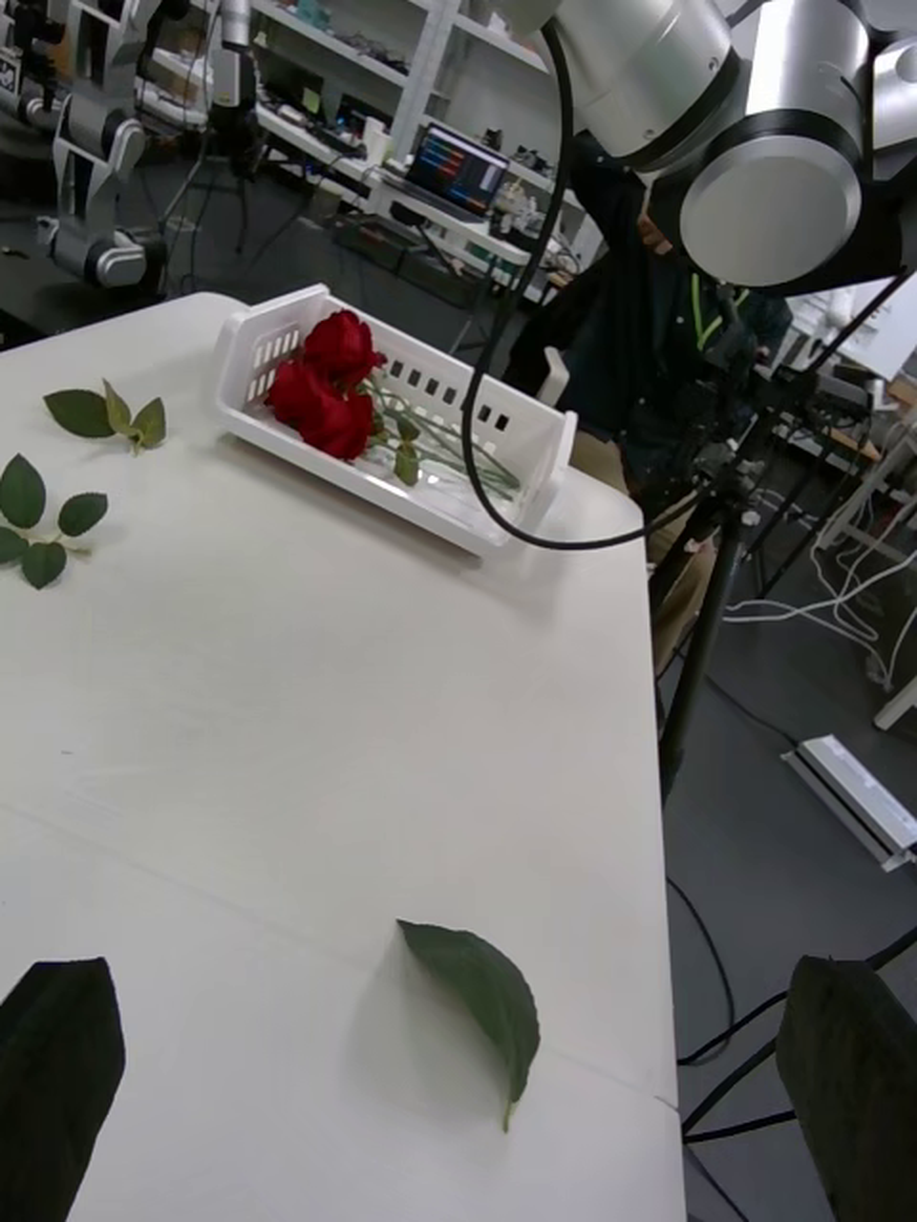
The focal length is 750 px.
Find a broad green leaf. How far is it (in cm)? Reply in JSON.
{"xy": [495, 990], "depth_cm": 40.8}
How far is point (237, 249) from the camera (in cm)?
382.7
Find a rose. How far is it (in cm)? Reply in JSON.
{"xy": [344, 350], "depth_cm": 84.0}
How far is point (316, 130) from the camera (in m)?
2.968
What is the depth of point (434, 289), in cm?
487.2
